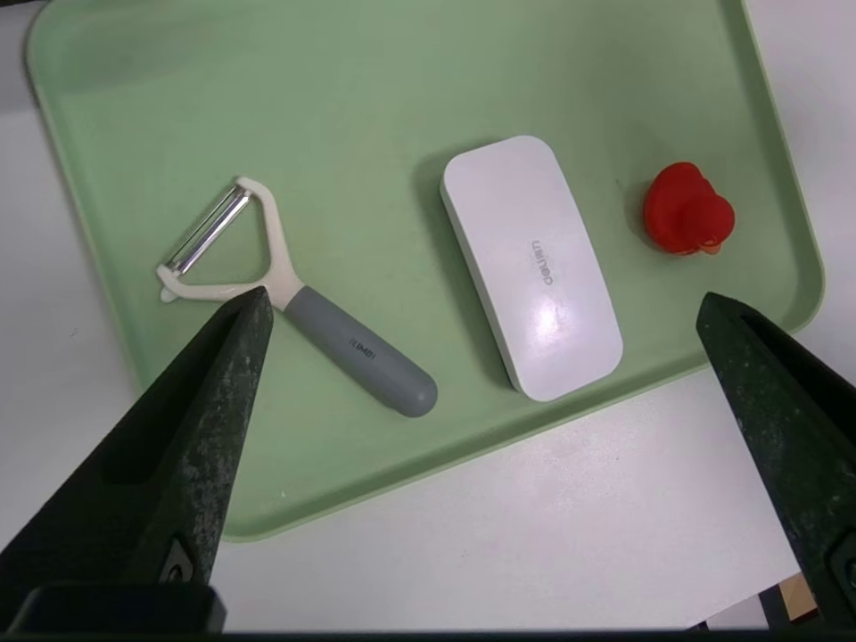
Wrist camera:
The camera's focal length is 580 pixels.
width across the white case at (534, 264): 6.2 centimeters
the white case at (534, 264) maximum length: 13.0 centimeters
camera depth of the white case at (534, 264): 27.9 centimeters
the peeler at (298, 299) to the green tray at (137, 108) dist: 12.1 centimeters
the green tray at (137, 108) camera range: 27.4 centimeters
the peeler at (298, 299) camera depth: 27.1 centimeters
